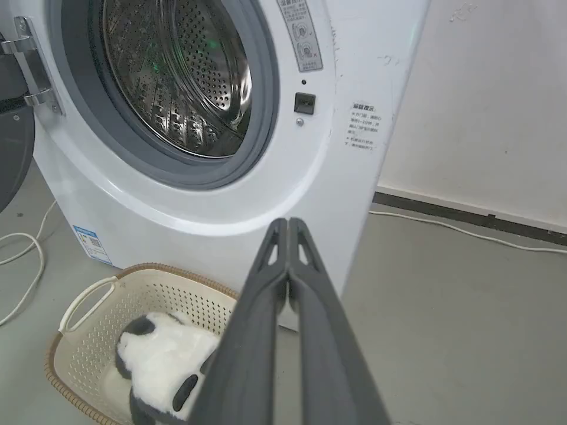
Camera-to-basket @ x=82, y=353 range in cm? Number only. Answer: 47.3
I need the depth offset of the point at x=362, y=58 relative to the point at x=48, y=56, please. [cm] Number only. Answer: -14.1
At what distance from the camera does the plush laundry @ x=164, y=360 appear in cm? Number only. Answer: 43.9
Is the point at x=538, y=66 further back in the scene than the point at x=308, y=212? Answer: Yes
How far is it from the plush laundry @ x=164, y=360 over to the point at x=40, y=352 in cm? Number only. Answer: 33.3
